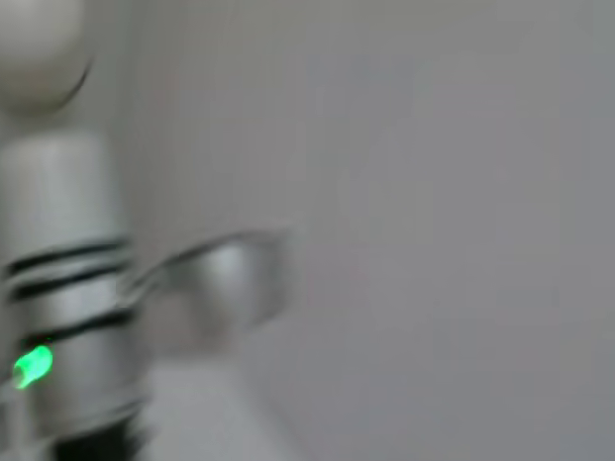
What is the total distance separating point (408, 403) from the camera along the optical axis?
23.09 inches

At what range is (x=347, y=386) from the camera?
647 mm

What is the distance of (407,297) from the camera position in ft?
1.965

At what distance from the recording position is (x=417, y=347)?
58.6 centimetres

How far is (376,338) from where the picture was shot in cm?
62.2

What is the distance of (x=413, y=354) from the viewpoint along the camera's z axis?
58.9 cm
